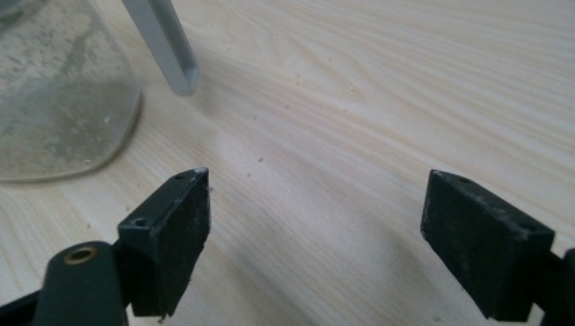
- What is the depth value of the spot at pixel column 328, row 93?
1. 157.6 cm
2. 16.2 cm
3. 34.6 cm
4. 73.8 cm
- 2
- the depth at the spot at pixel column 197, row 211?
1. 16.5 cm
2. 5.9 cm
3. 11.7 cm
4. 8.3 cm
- 4
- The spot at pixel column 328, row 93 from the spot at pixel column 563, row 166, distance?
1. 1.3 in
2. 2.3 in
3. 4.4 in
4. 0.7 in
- 3
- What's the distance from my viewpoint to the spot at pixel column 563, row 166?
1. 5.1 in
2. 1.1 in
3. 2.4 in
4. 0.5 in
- 1
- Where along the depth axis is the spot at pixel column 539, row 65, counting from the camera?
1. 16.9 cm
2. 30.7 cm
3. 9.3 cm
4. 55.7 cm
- 1
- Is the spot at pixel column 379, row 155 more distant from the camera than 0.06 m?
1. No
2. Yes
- 2
